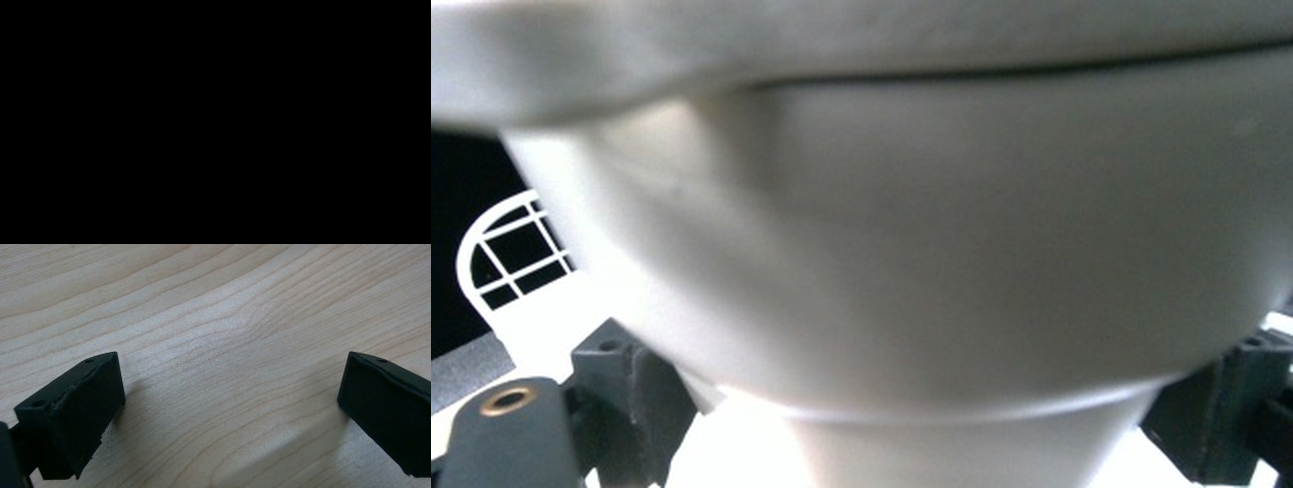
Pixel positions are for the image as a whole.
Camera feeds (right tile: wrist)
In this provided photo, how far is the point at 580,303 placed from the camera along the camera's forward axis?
0.23m

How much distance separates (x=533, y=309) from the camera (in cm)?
22.8

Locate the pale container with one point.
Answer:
(919,234)

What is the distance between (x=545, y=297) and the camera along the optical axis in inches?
9.23

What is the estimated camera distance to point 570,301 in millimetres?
230
